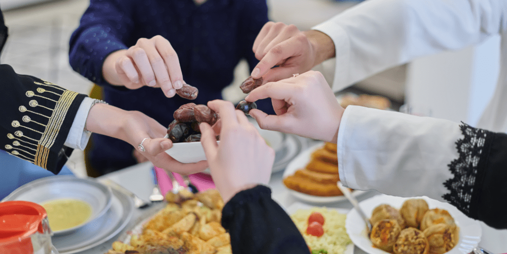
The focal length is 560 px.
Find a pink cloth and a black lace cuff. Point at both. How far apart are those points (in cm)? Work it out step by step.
Pink cloth: at (194, 178), depth: about 109.7 cm
Black lace cuff: at (467, 169), depth: about 79.6 cm
Offset in the image plane: about 42.1 cm
Depth offset = 109.7 - 79.6 = 30.1 cm
Straight-line distance = sqrt(offset in the image plane^2 + depth offset^2) = sqrt(42.1^2 + 30.1^2) = 51.8 cm
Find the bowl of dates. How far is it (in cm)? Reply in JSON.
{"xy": [189, 132], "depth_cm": 81.8}
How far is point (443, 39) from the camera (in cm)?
119.1
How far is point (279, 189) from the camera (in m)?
1.184
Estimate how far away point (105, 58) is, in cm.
100.4
